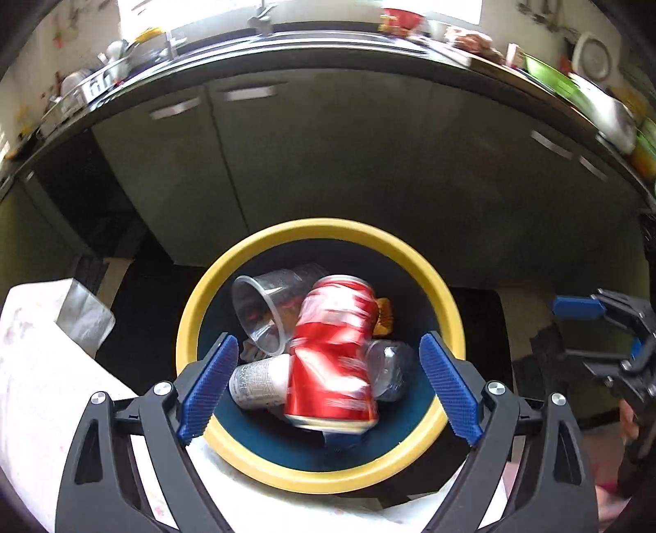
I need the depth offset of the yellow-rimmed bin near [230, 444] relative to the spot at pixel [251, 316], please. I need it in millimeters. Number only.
-95
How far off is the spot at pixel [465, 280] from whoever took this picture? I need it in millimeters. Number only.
790
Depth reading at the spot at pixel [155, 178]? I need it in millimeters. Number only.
500
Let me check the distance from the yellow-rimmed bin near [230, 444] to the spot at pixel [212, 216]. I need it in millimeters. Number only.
605
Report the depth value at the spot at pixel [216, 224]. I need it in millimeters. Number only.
652
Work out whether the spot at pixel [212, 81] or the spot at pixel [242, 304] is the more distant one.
spot at pixel [212, 81]
